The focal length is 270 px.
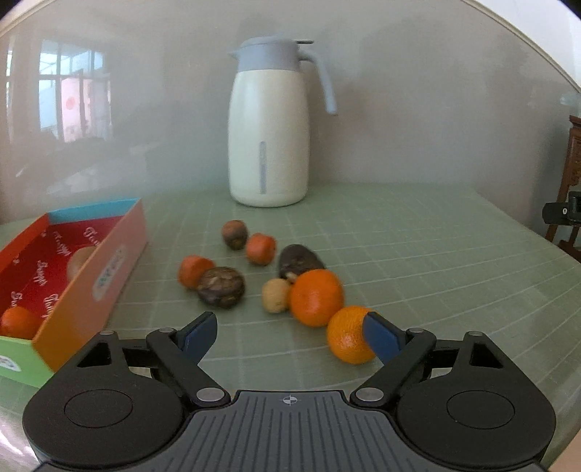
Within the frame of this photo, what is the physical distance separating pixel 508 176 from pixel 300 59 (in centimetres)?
68.6

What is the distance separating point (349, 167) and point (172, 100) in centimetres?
36.5

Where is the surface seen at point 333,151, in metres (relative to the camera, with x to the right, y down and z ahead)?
(0.086, -0.192, 0.497)

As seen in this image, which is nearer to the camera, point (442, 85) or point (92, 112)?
point (92, 112)

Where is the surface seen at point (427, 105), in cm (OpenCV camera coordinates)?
(29.9, -31.5, 47.1)

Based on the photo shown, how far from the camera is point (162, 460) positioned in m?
0.04

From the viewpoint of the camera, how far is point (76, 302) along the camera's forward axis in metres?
0.14

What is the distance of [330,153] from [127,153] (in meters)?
0.40

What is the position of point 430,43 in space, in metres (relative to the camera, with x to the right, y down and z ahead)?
(0.305, -0.449, 0.398)

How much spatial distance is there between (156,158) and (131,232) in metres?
0.25

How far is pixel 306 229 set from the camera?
1.134ft

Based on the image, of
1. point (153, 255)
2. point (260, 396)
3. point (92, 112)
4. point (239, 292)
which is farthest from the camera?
point (92, 112)

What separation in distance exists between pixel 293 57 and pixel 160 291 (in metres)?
0.35

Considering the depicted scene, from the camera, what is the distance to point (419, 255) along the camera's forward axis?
29.2 cm

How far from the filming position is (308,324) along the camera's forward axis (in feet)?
0.62

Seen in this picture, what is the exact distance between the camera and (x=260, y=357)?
0.17m

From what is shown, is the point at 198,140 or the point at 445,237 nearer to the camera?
the point at 445,237

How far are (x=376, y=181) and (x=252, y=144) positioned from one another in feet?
0.97

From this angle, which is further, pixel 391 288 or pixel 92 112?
pixel 92 112

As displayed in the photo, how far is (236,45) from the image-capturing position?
0.37 m

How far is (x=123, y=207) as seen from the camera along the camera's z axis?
0.29 meters

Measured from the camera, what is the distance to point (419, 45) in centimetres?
40.0

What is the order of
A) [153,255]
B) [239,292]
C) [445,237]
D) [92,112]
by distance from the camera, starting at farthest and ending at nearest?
[92,112] → [445,237] → [153,255] → [239,292]
